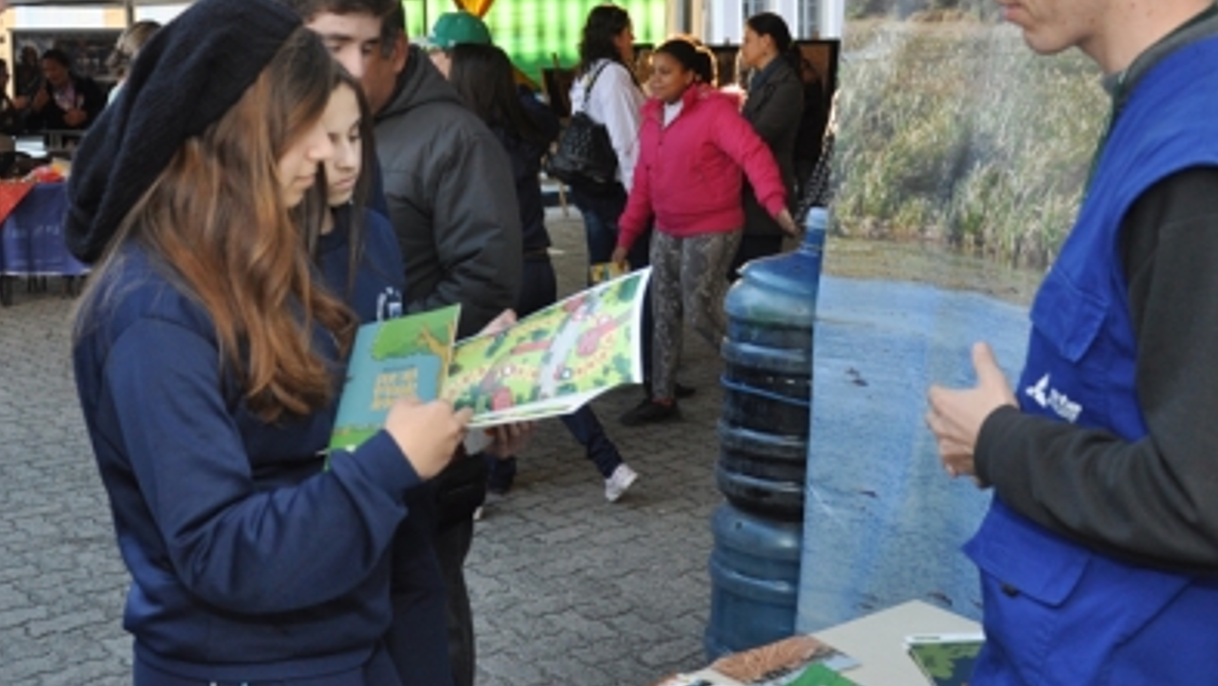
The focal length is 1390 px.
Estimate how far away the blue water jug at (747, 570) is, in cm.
347.9
